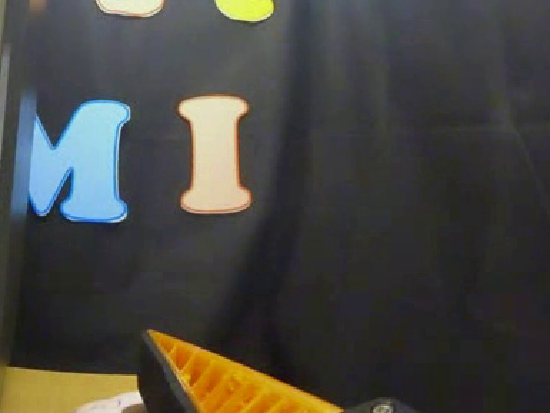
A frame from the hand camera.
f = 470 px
the surface at 120,130/the surface at 300,167 farther from lens:
the surface at 300,167
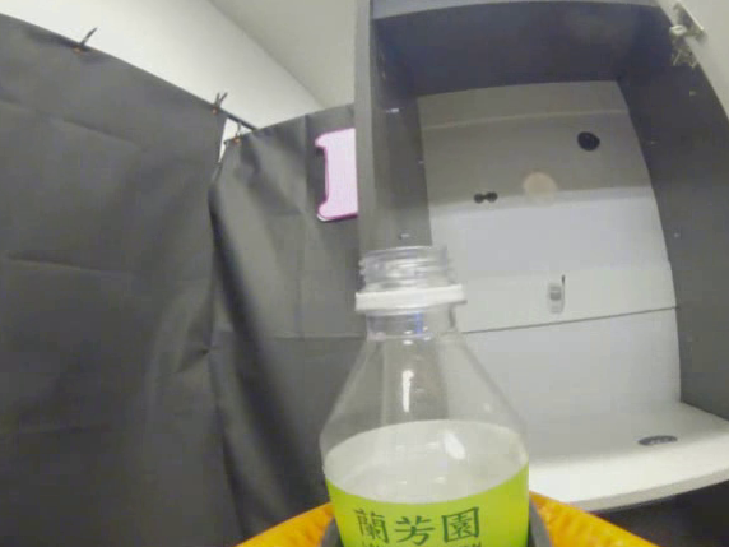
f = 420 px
the bottle near 427,499/the cabinet near 555,241 farther from lens:
the cabinet
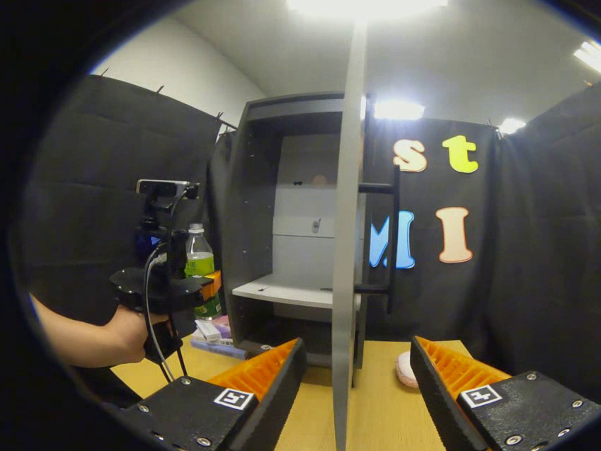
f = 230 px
the surface at 268,391/the surface at 236,190 farther from lens:
the surface at 236,190
